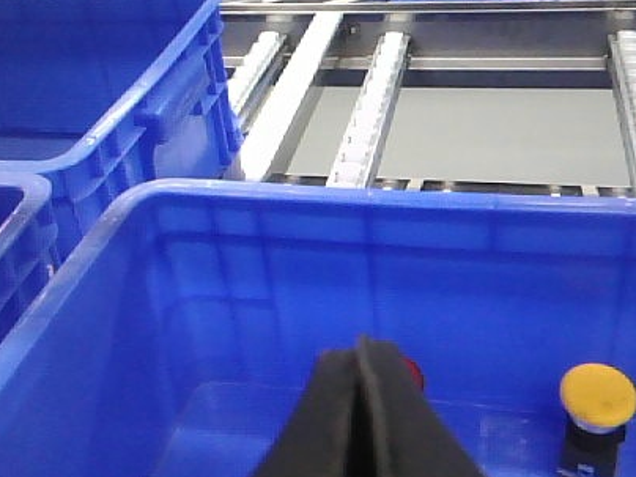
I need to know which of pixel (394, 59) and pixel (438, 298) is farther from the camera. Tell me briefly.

Probably pixel (394, 59).

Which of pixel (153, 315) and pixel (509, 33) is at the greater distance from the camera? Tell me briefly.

My answer is pixel (509, 33).

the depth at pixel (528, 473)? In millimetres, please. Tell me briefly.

I'd say 466 millimeters.

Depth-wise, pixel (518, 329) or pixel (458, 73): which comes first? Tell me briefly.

Pixel (518, 329), I think.

